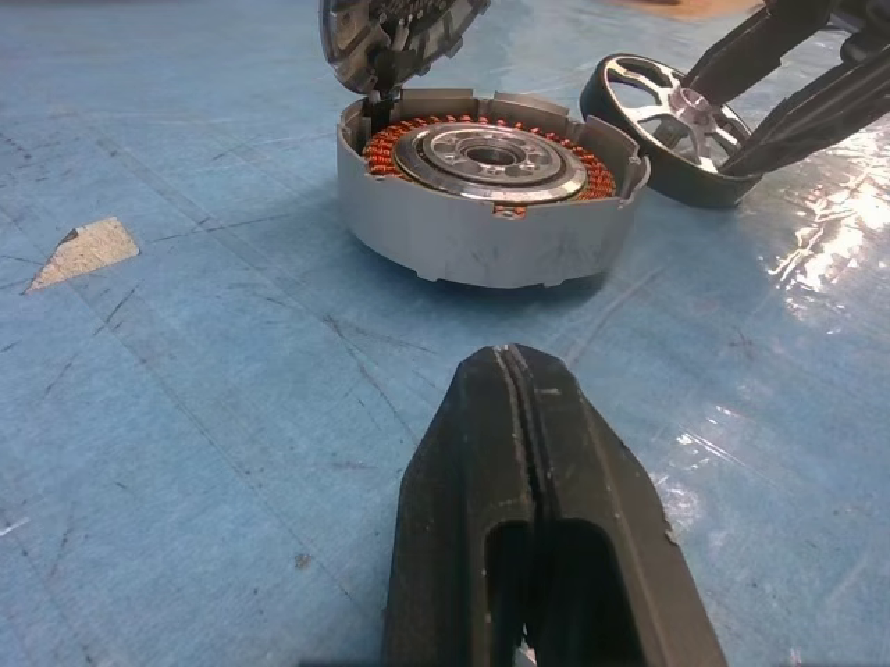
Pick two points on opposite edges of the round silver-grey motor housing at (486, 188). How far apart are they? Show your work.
True size ≈ 8.2 cm
Edge pixels: (339, 174), (636, 204)
Apparent size = √((636 − 339)² + (204 − 174)²) = 299 px
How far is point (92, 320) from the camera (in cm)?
13.5
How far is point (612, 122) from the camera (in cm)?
22.0
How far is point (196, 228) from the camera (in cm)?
17.1
